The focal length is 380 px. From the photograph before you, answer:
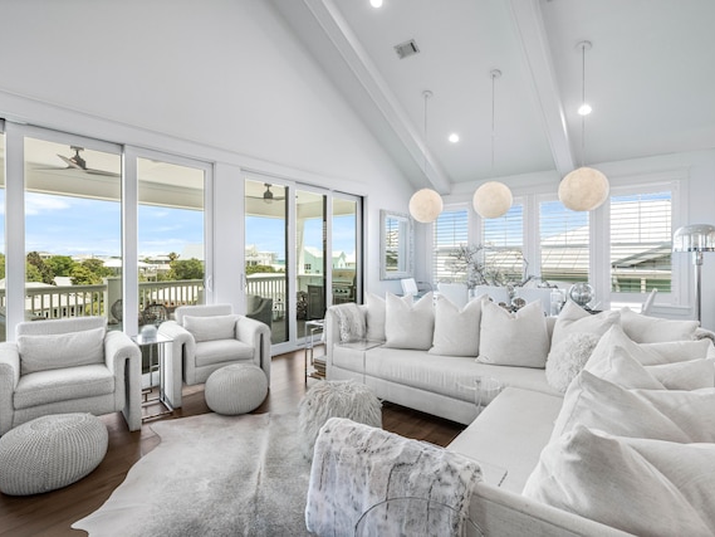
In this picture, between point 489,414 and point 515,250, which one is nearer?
point 489,414

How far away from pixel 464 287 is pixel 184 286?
3289mm

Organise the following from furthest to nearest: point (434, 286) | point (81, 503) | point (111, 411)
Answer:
1. point (434, 286)
2. point (111, 411)
3. point (81, 503)

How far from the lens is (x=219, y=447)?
2.47 m

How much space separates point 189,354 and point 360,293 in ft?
11.6

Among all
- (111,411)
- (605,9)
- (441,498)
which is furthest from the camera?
(605,9)

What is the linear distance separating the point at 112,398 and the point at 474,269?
5.38 m

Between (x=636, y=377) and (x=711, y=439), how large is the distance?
11.5 inches

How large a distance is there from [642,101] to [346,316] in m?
4.36

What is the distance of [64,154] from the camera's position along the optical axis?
326cm

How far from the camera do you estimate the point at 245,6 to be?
14.1ft

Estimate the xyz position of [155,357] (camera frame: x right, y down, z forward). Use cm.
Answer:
(-211, 93, 390)

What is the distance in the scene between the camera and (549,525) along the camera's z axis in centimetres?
79

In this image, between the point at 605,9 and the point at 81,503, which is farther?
the point at 605,9

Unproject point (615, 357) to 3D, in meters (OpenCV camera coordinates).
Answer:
(0.91, 0.32, 1.36)

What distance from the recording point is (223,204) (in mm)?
4302

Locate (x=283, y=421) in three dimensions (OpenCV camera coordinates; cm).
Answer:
(-57, 117, 287)

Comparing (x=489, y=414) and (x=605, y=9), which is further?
(x=605, y=9)

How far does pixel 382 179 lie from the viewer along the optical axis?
21.6 ft

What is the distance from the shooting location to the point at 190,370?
10.6 ft

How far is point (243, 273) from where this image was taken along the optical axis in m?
4.56

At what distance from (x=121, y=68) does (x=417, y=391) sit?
12.6ft

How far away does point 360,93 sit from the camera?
543 centimetres
